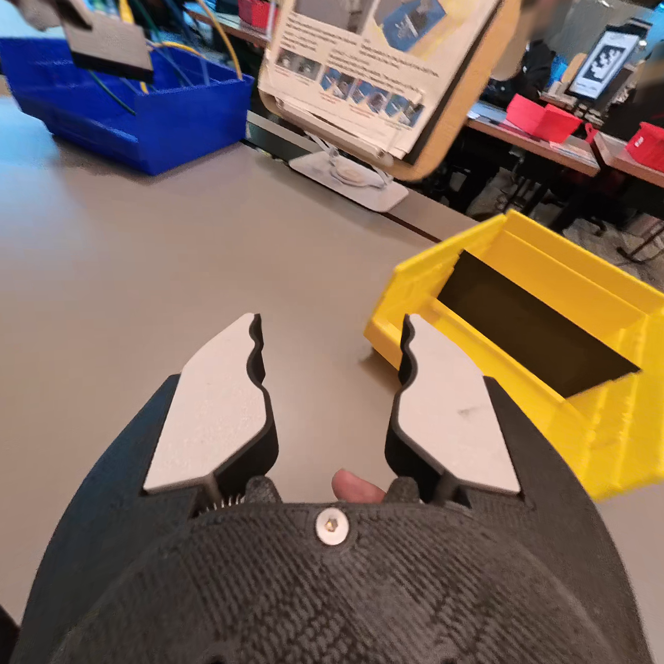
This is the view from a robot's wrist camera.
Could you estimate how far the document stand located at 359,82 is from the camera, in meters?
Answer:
0.413
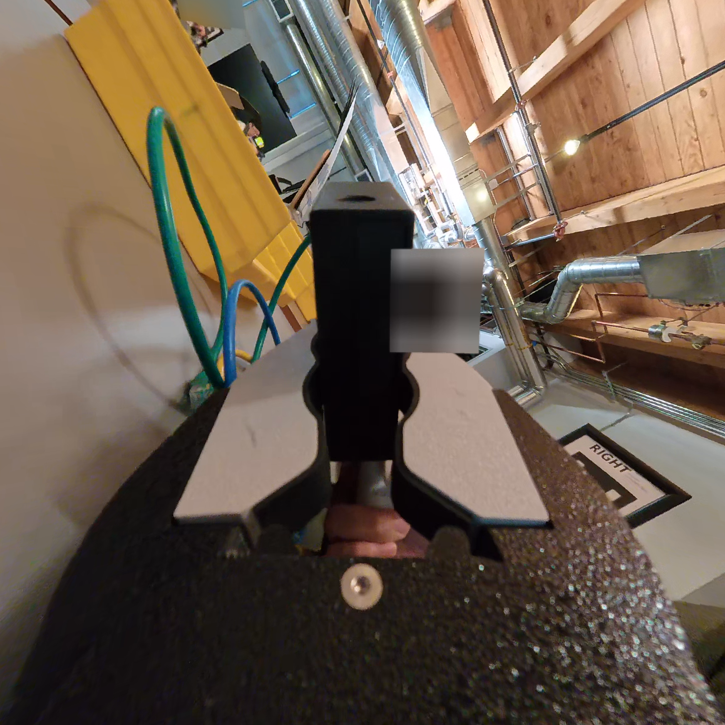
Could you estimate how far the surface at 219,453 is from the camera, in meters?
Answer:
0.074
